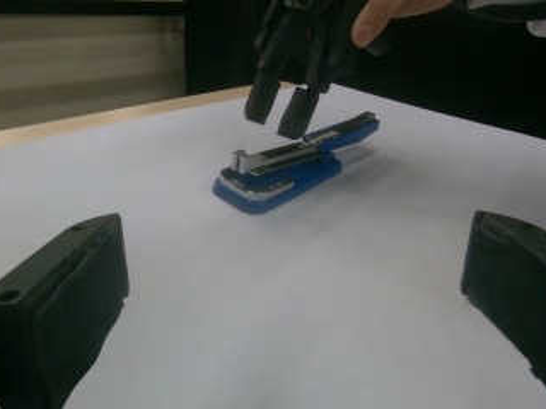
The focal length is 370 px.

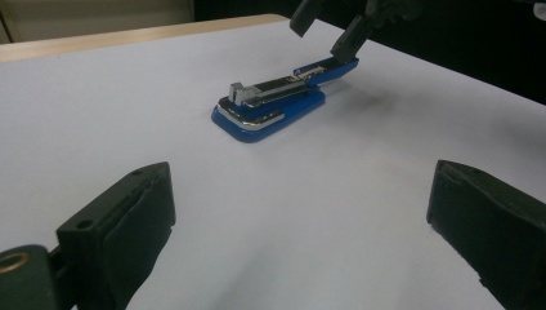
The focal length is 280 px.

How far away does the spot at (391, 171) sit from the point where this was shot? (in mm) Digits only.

257

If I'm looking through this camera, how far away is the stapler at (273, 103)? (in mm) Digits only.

273

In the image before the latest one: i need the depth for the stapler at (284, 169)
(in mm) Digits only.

328

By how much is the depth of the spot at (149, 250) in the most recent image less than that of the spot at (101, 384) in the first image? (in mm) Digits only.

87

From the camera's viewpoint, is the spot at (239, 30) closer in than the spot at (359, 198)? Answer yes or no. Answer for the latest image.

no

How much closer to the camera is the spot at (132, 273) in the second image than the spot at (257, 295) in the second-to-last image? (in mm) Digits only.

154

